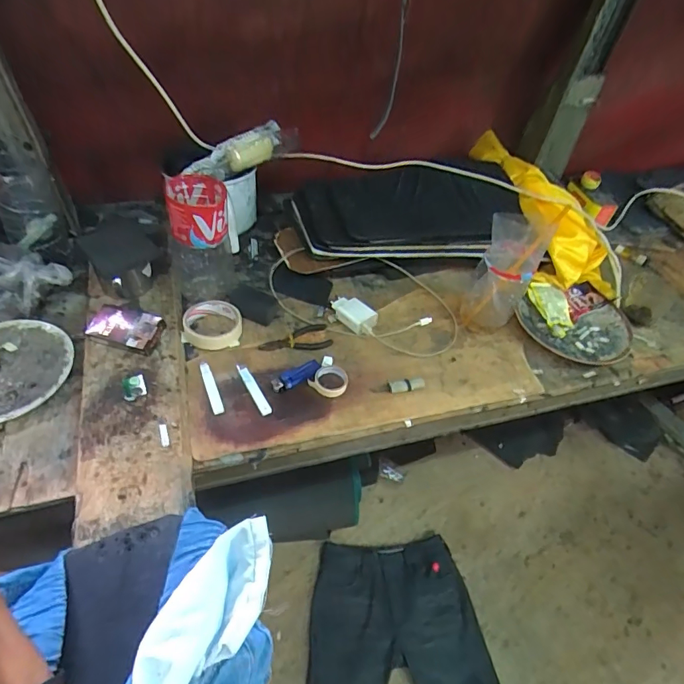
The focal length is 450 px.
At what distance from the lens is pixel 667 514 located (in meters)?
1.456

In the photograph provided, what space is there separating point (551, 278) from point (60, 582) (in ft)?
2.854

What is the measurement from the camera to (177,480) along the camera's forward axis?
53.8 centimetres

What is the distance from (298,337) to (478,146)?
24.95 inches

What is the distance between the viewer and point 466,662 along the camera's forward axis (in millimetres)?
1132

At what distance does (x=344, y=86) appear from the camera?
0.723 metres

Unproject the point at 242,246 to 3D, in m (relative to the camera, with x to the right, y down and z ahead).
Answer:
(-0.189, -0.181, 0.857)

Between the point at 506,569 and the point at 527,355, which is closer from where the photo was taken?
the point at 527,355

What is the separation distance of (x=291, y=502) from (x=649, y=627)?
3.459 feet

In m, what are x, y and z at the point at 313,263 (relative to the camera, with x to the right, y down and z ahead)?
(-0.050, -0.136, 0.779)

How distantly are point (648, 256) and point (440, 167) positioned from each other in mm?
522

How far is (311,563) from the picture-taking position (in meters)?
1.233

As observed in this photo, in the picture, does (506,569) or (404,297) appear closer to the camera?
(404,297)

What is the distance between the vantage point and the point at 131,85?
2.260 feet

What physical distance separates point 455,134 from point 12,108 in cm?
95.7

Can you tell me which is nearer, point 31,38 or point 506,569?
point 31,38

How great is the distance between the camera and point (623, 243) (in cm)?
100.9

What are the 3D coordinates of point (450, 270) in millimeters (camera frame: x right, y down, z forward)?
(210, -139, 873)

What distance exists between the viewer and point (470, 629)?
1181mm

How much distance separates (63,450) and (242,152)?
53.3 cm

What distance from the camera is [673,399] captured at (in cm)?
164.8

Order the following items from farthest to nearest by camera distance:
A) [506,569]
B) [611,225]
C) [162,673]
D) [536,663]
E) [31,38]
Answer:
1. [506,569]
2. [536,663]
3. [611,225]
4. [31,38]
5. [162,673]

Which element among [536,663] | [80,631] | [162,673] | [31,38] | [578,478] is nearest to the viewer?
[162,673]
